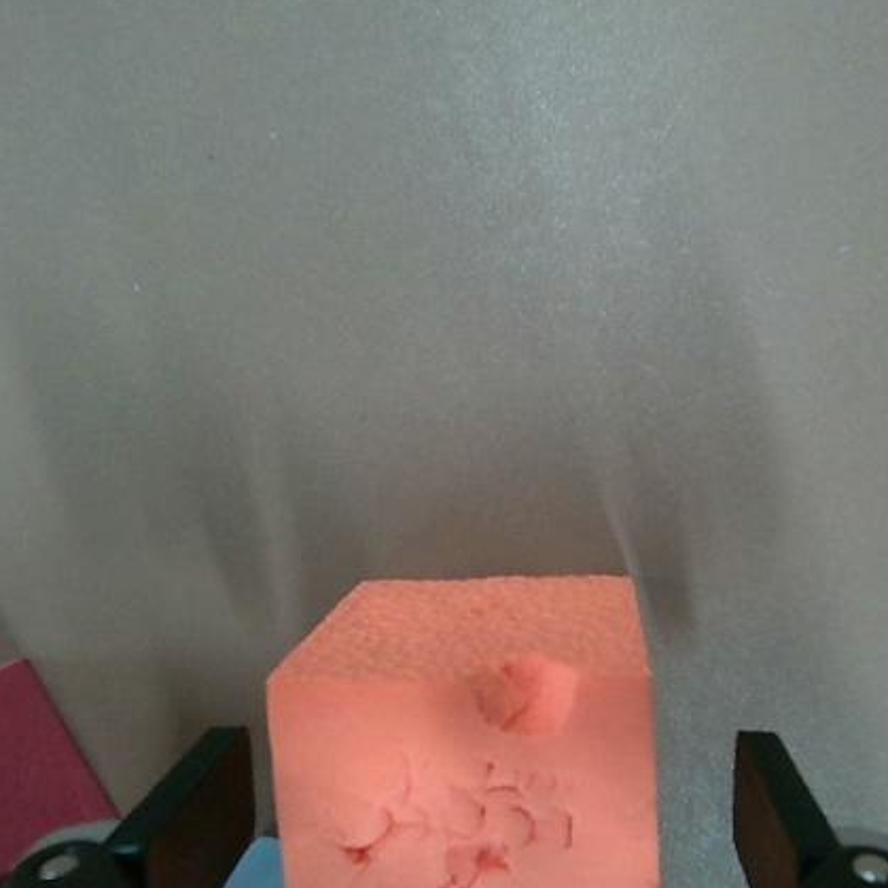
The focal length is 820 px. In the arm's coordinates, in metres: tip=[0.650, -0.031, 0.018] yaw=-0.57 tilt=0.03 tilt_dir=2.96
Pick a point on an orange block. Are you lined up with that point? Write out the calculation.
Orange block: at (465, 744)
Going straight down, the gripper lands at: (493, 783)
Gap right in the image ≈ -0.001 m
Gap up in the image ≈ 0.023 m
Image right, in the arm's axes = (cos(yaw), sin(yaw)) = (cos(-0.57), sin(-0.57)) = (0.842, -0.540)
Image up, in the arm's axes = (-sin(yaw), cos(yaw)) = (0.540, 0.842)
Move = gap right × image right + gap up × image up = -0.001 × (0.842, -0.540) + 0.023 × (0.540, 0.842) = (0.012, 0.020) m
New position = tip + move = (0.650, -0.031) + (0.012, 0.020) = (0.662, -0.011) m
Length of the move = √(0.012² + 0.020²) = 0.023 m
Lined up (within 0.02 m)? 0.023 ≥ 0.02, so no
